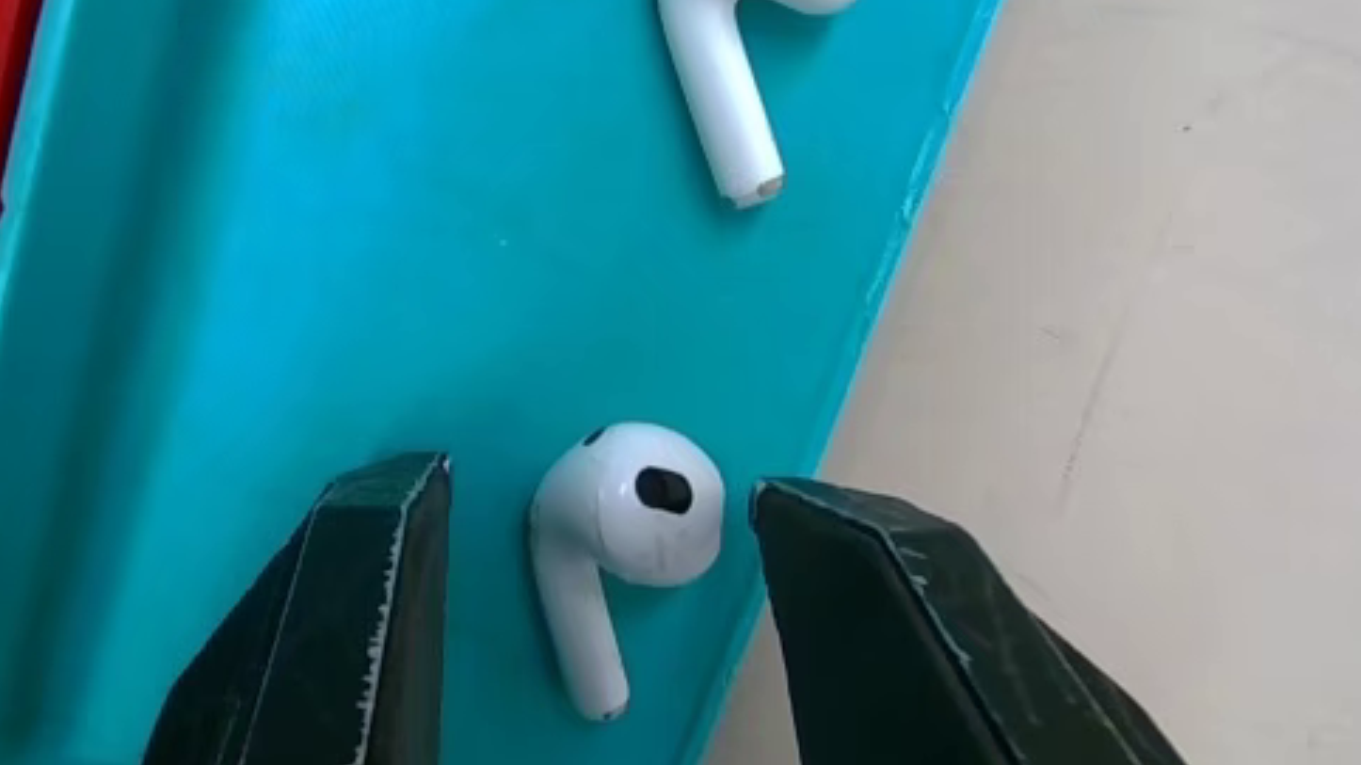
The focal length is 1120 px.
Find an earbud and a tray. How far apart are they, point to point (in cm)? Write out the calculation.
Earbud: pixel (631, 501), depth ≈ 10.2 cm
Tray: pixel (360, 196), depth ≈ 10.2 cm
Offset across the image ≈ 3.7 cm
Depth offset = 10.2 - 10.2 = 0.0 cm
Total distance = √(offset across the image² + depth offset²) = √(3.7² + 0.0²) = 3.7 cm
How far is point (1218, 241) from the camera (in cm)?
11.9
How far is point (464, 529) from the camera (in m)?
0.111
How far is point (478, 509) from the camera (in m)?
0.111
